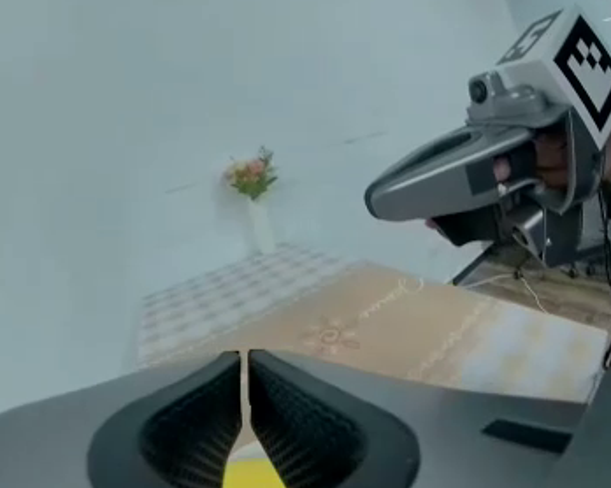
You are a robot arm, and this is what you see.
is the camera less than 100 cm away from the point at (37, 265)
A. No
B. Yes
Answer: B
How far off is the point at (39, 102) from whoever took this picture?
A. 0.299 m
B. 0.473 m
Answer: B
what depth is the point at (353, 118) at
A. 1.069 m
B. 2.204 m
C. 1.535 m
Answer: A
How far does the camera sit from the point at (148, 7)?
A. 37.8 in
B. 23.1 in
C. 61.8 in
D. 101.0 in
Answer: B
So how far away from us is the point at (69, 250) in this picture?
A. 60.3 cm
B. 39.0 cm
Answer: A
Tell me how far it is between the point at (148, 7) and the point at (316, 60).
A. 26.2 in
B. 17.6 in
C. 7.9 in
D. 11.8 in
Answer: A
